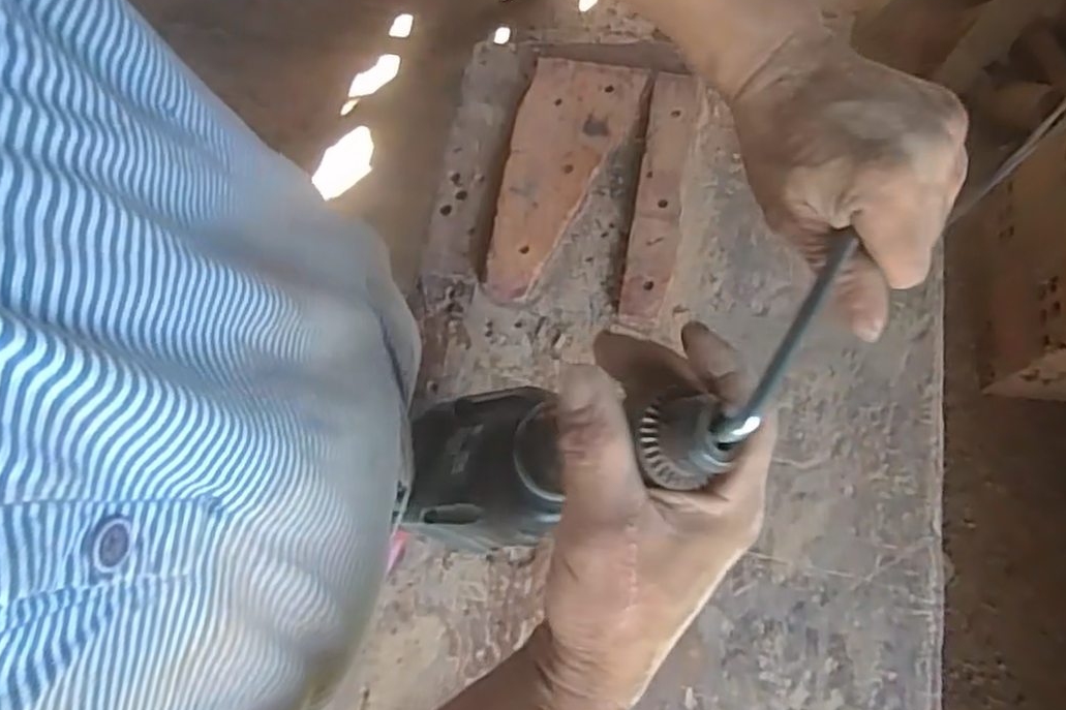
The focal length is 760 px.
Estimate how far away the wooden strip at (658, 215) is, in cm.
71.1
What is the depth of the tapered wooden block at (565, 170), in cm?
71.6
